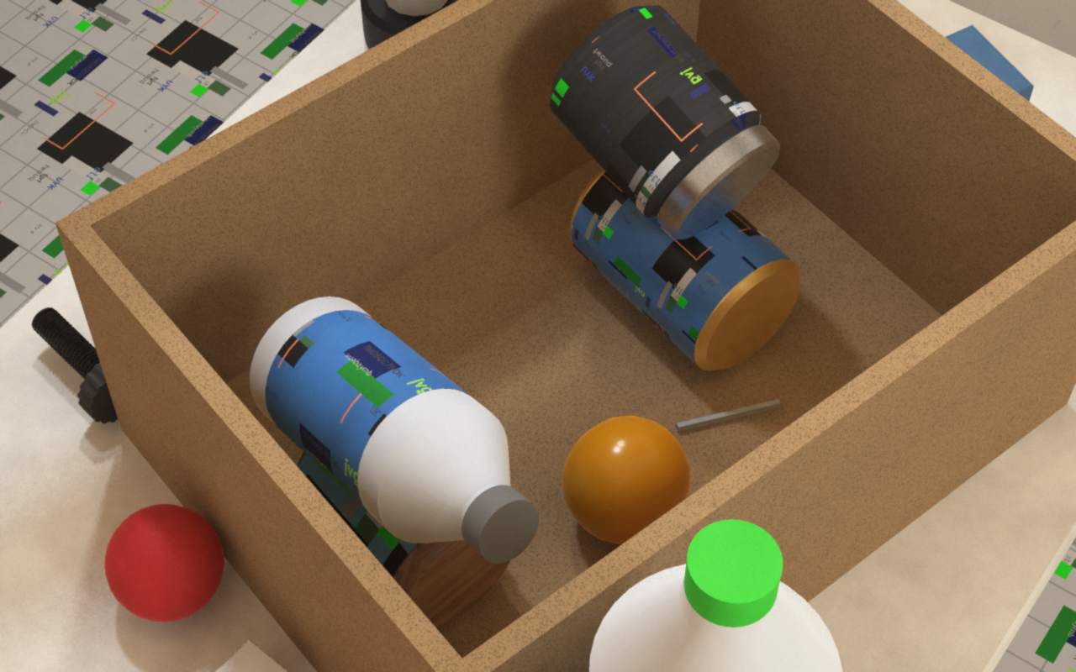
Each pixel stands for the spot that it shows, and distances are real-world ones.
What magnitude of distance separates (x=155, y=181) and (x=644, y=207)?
0.785 ft

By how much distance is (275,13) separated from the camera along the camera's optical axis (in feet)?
7.493

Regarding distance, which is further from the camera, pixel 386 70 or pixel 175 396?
pixel 386 70

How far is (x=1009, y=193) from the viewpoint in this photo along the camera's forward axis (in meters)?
0.932

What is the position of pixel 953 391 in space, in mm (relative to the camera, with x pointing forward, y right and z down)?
(868, 191, 26)

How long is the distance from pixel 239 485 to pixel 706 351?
0.266 m

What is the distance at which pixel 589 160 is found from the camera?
1101 mm

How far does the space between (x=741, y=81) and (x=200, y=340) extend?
13.42 inches

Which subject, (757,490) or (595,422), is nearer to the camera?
(757,490)

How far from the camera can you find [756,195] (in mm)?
1086

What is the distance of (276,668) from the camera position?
0.886m

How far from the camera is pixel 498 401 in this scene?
3.286 ft

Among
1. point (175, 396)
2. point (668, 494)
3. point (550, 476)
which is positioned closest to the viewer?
point (175, 396)

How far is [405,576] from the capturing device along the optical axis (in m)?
0.872

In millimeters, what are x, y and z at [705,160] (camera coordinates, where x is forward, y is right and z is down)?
(914, 81, -85)

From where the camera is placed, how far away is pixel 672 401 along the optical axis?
1.002 m

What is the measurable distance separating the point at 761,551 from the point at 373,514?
256 mm

